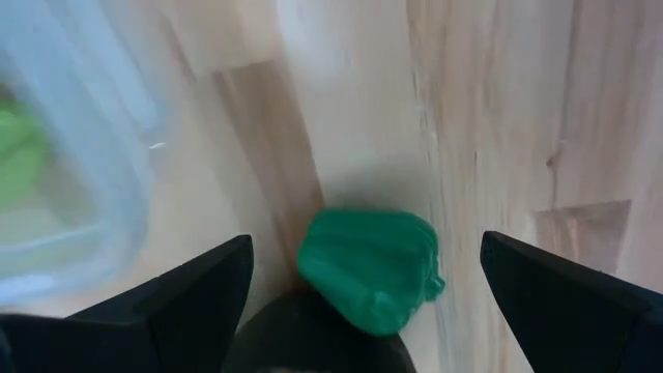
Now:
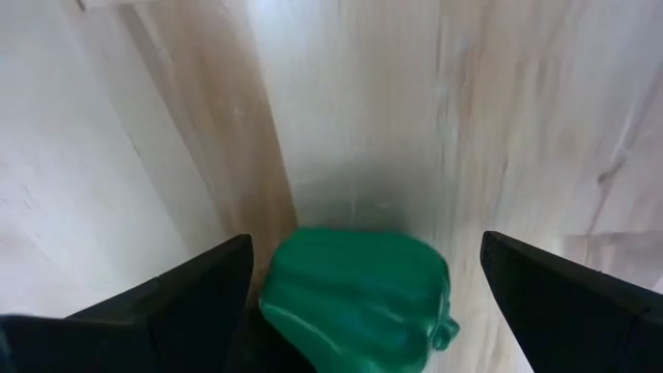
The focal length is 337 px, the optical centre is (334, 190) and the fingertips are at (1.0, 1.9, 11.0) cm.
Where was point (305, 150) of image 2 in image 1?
[331, 162]
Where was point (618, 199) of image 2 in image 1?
[567, 179]
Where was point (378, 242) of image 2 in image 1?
[385, 217]
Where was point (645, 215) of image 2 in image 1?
[592, 191]
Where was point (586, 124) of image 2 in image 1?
[527, 123]
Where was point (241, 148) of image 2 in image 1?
[287, 162]
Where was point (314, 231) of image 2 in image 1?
[336, 212]
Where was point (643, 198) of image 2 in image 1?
[587, 177]
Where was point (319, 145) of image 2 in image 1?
[340, 156]
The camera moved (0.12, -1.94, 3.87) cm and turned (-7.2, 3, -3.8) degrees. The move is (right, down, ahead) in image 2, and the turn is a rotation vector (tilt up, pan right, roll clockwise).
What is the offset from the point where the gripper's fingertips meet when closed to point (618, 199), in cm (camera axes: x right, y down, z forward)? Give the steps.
Same point in image 1: (567, 179)
Lens distortion: small
Without the rotation = (567, 179) rotated by (7.2, -3, 3.8) degrees = (545, 152)
Shift in x = 545 - 618 = -73 px
Pixels from centre = 545 - 334 = 211 px
Depth = (focal length · move right - pixels from centre · move ahead) / shift = (337 · 0.12 - 211 · 3.87) / (-73) = (40.44 - 816.57) / (-73) = -776.13 / (-73) = 10.6 cm
Right of the camera ≈ 9.1 cm
Down from the camera ≈ 0.3 cm
From the fingertips = (right, down, depth) - fingertips = (9.1, 0.3, 10.6) - (1.0, 1.9, 11.0) = (8.1, -1.6, -0.4) cm
Is that point where the fingertips would close? no
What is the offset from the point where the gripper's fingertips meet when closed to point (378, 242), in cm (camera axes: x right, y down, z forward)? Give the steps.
Same point in image 1: (385, 217)
Lens distortion: small
Without the rotation = (385, 217) rotated by (7.2, -3, 3.8) degrees = (366, 177)
Shift in y = 177 - 242 = -65 px
Pixels from centre = 177 - 190 = -13 px
Depth = (focal length · move down - pixels from centre · move ahead) / shift = (337 · (-1.94) - (-13) · 3.87) / (-65) = (-653.78 - (-50.31)) / (-65) = -603.47 / (-65) = 9.3 cm
Right of the camera = (x - centre x) · depth / focal length = (378 - 334) · 9.3 / 337 = 1.2 cm
Down from the camera = (y - centre y) · depth / focal length = (242 - 190) · 9.3 / 337 = 1.4 cm
From the fingertips = (right, down, depth) - fingertips = (1.2, 1.4, 9.3) - (1.0, 1.9, 11.0) = (0.2, -0.5, -1.7) cm
Is that point where the fingertips would close? yes
